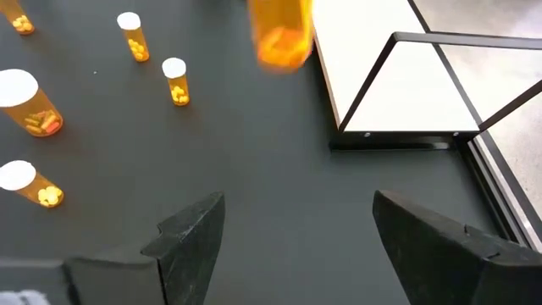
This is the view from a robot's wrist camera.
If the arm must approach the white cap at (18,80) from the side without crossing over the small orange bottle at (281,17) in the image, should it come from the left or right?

left

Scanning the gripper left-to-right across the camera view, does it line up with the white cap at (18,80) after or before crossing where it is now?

before

